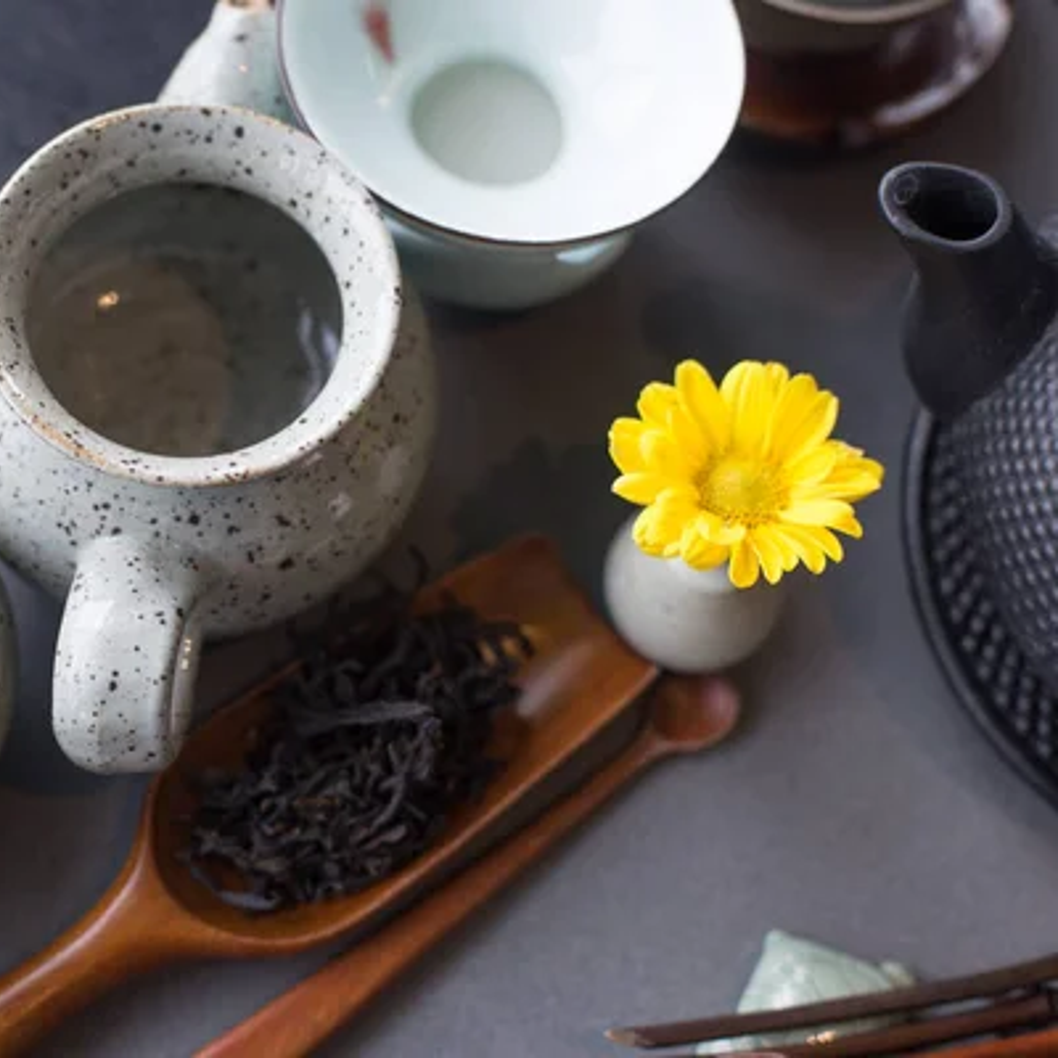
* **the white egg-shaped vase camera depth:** 50.3 centimetres
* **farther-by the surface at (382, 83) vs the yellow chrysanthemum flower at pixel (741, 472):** 7.4 centimetres
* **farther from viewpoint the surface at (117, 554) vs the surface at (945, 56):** the surface at (945, 56)
